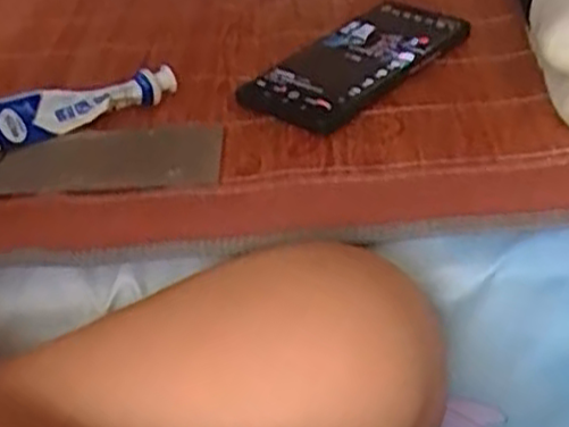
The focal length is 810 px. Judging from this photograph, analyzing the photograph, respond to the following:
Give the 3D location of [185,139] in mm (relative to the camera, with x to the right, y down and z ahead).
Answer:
(-61, -46, 495)

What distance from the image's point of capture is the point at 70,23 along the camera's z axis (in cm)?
67.7

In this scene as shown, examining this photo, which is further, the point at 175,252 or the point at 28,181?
the point at 28,181

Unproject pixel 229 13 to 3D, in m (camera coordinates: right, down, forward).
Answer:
(-0.043, -0.160, 0.644)

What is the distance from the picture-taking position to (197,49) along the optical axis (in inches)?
23.80

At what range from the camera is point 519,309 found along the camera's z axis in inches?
16.64

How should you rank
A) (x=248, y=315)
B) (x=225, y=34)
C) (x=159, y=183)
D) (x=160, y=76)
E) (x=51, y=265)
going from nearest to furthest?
1. (x=248, y=315)
2. (x=51, y=265)
3. (x=159, y=183)
4. (x=160, y=76)
5. (x=225, y=34)

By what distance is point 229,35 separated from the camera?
1.985 feet

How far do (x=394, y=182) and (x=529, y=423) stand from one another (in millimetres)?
167

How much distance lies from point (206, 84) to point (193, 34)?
0.260ft

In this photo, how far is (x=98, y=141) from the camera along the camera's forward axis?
498 mm

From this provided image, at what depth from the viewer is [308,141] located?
48.0 centimetres

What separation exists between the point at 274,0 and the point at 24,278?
353 mm

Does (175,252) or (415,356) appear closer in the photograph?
(415,356)

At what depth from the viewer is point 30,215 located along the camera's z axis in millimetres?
446

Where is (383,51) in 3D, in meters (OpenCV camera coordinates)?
(0.068, -0.111, 0.555)

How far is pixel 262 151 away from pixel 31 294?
15.5 cm

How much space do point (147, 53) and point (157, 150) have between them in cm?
13.5

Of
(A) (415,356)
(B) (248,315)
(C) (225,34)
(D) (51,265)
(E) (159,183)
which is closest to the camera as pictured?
(A) (415,356)

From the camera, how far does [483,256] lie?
15.69 inches

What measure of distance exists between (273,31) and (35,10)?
0.784ft

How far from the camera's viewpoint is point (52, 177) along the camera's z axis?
1.569ft

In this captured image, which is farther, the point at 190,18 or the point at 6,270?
the point at 190,18
